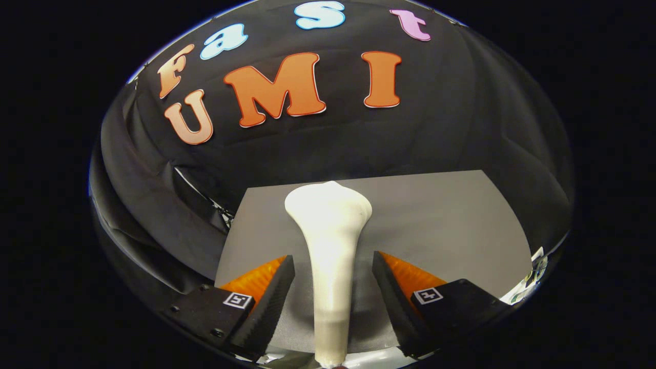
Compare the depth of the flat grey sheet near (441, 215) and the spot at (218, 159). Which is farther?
spot at (218, 159)
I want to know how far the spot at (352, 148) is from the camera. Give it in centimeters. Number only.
79.5
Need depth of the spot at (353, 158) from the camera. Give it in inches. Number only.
33.0
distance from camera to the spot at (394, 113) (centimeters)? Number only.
66.3
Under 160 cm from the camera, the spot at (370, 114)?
Yes.
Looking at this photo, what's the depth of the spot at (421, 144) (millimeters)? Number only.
788
